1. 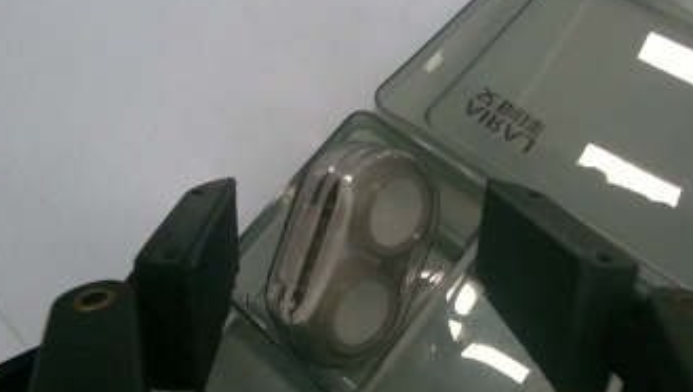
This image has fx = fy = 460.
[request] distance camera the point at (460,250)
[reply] around 6.2 inches
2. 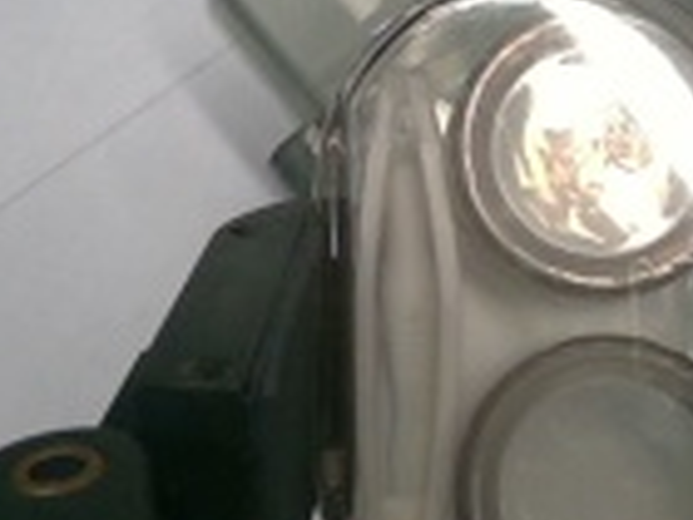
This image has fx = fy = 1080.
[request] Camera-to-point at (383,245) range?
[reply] around 3.3 inches
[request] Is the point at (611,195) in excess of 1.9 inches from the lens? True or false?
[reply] true
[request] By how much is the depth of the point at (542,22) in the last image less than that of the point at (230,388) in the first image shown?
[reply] 2.3 inches
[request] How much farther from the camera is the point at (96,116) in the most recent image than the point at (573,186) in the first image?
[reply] 1.4 inches
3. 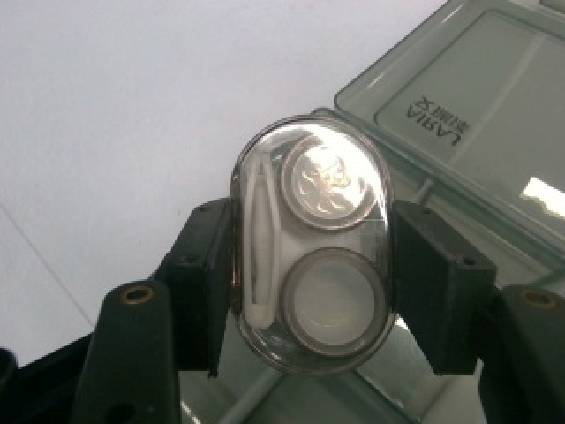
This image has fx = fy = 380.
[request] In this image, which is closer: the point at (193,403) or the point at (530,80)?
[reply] the point at (193,403)
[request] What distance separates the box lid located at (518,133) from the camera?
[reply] around 7.0 inches
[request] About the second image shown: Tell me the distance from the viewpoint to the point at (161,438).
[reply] around 2.8 inches
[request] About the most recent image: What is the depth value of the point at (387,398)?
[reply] around 5.5 inches
